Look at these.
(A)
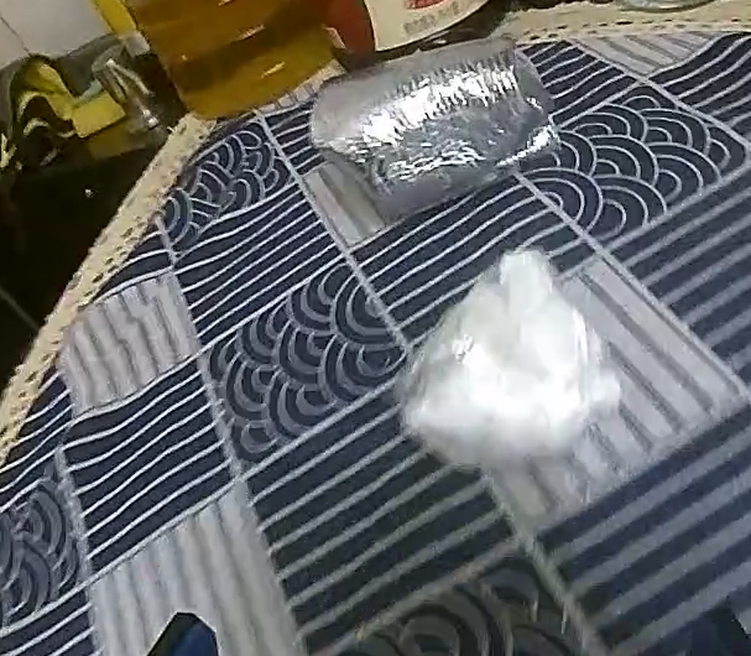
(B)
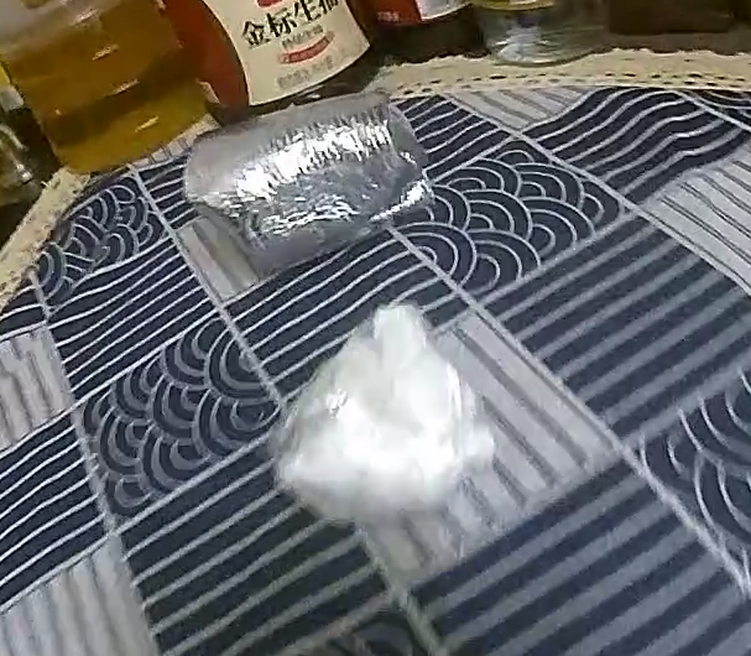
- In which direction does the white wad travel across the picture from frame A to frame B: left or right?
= left
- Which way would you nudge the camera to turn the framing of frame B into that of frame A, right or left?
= left
